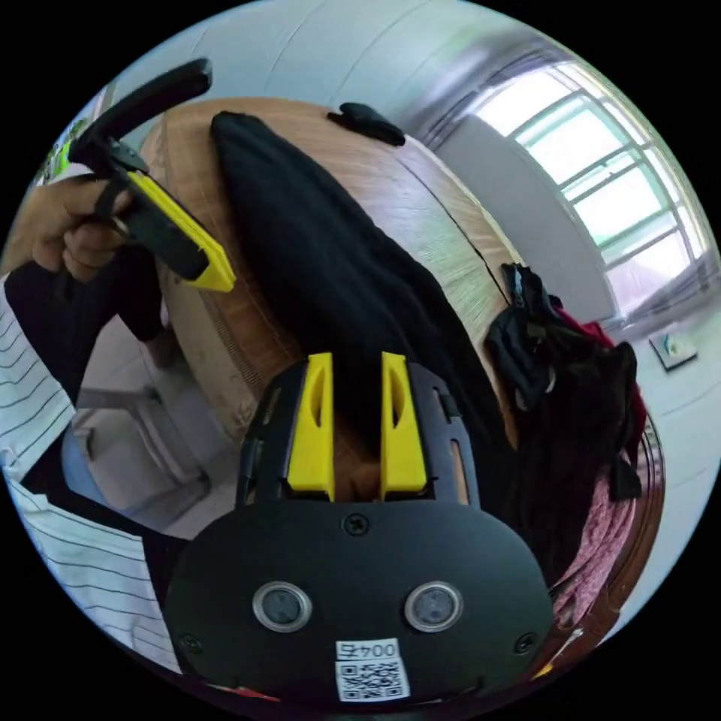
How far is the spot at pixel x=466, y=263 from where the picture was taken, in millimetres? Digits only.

617

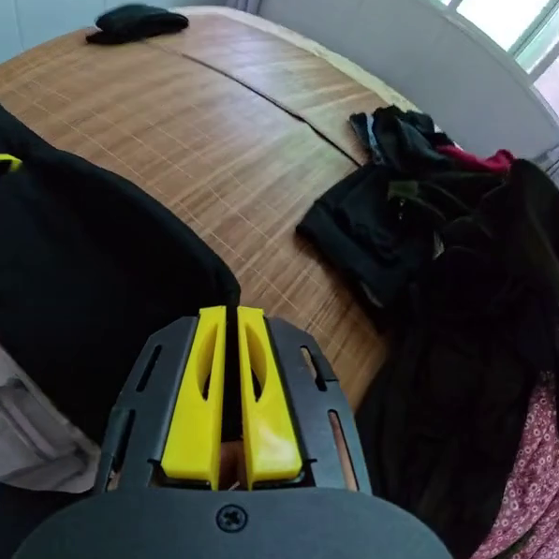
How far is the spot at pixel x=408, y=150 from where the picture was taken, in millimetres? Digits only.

667

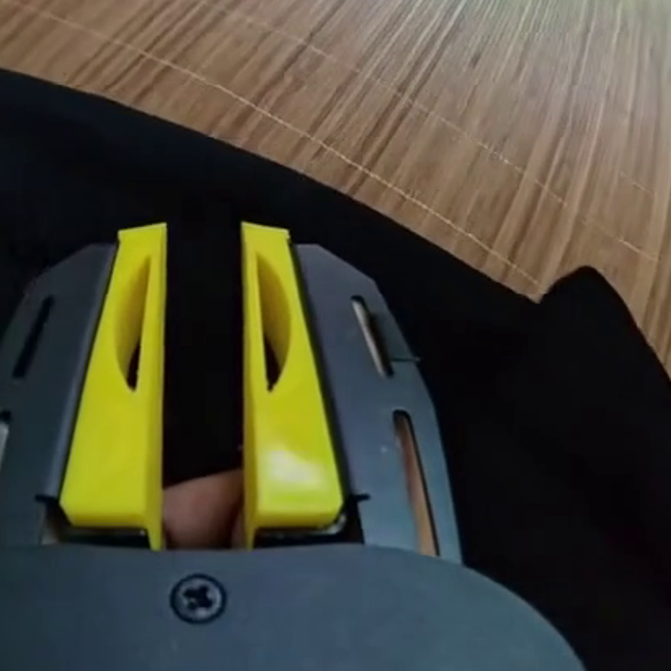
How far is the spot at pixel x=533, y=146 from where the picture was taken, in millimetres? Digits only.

326

